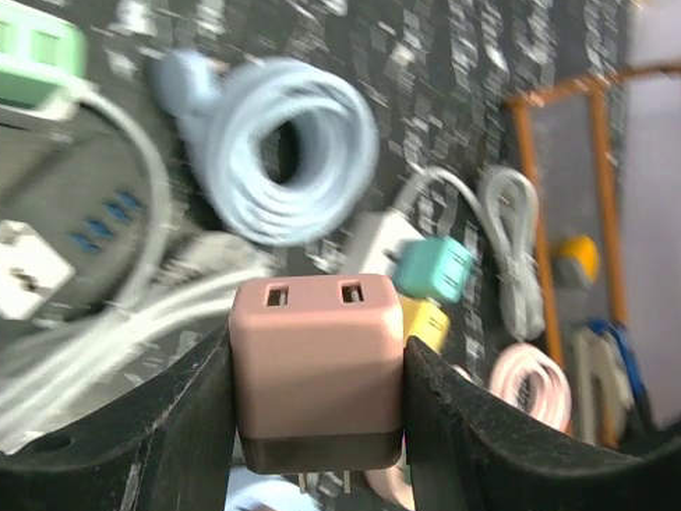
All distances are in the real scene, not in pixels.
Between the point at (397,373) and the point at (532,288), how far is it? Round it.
That's roughly 0.44 m.

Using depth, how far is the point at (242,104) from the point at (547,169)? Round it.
Looks like 0.43 m.

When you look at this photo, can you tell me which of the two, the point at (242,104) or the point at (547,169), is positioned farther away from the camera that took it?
Looks like the point at (547,169).

